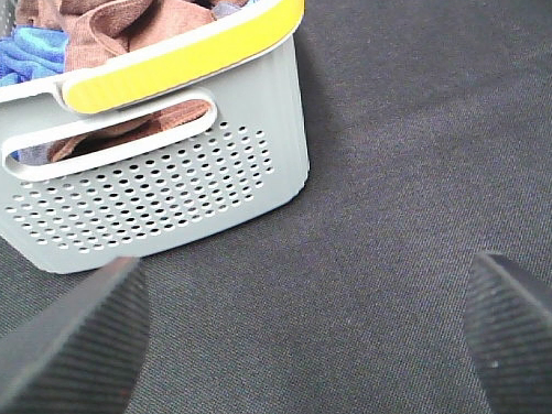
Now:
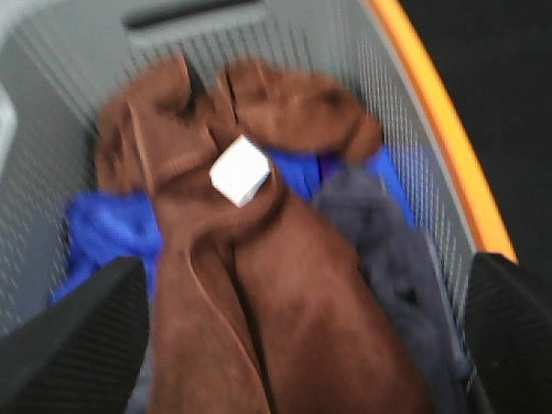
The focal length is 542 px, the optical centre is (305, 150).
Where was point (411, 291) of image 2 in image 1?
hidden
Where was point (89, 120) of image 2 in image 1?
out of view
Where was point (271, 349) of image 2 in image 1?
hidden
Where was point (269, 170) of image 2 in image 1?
out of view
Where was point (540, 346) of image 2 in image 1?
on the gripper
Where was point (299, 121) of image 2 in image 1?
out of view
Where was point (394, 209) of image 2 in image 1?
hidden
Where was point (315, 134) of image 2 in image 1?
out of view
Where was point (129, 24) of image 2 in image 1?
out of view
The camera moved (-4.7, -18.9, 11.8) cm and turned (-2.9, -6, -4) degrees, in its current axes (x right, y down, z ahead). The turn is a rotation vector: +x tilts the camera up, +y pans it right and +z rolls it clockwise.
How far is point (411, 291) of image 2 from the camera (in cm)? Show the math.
Match in image 1: hidden, so can't triangulate
Depth by eye ≈ 32.5 cm
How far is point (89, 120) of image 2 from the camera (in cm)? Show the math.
Match in image 1: out of view, so can't triangulate
Depth by eye ≈ 47.2 cm
